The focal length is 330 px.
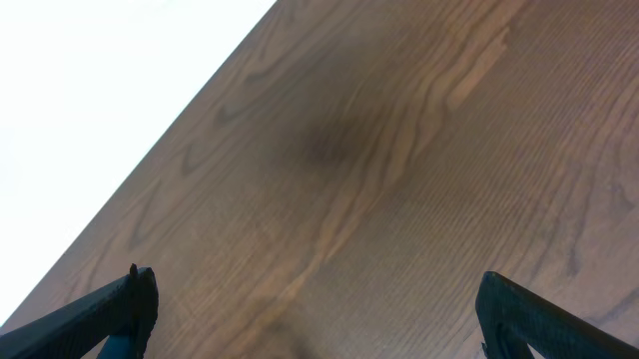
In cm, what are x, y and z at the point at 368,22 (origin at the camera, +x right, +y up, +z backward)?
(7.3, 21.8, -45.2)

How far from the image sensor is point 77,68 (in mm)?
398

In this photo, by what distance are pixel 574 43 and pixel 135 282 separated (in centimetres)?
44.9

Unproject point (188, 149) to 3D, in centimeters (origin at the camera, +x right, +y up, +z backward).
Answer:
(-19.9, 4.5, -50.0)

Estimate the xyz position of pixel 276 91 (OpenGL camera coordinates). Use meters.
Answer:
(-0.059, 0.127, -0.473)

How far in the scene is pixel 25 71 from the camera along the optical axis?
1.200 feet

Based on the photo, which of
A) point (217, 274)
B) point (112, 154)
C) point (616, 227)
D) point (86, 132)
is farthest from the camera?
point (112, 154)

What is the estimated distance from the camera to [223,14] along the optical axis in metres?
0.486

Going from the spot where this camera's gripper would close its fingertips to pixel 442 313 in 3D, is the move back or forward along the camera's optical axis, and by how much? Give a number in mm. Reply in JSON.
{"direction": "forward", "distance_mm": 217}

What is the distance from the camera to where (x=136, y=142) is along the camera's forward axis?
0.508 meters

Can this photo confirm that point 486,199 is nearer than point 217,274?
Yes

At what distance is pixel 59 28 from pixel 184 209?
0.260 metres

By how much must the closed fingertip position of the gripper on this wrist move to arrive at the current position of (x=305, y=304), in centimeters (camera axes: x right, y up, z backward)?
(-1.3, -10.7, -26.7)

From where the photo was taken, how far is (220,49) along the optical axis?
51.6 centimetres

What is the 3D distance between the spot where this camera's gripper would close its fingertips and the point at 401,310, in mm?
265

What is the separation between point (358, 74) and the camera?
1.412 ft

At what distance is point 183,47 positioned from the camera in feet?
1.555

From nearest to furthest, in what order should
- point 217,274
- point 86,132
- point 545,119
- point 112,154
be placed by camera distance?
1. point 545,119
2. point 217,274
3. point 86,132
4. point 112,154

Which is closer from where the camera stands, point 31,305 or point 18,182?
point 18,182

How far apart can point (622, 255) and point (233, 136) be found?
45.3 cm

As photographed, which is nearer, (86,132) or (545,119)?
(545,119)

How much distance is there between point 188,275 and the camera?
1.411 feet

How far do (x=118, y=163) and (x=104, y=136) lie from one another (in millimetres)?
55

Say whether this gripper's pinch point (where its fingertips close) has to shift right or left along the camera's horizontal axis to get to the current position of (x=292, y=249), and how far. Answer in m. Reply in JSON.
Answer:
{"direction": "left", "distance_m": 0.029}

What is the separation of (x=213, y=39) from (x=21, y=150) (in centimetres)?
29.3

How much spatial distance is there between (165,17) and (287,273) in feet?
1.230

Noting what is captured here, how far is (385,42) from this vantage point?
16.95 inches
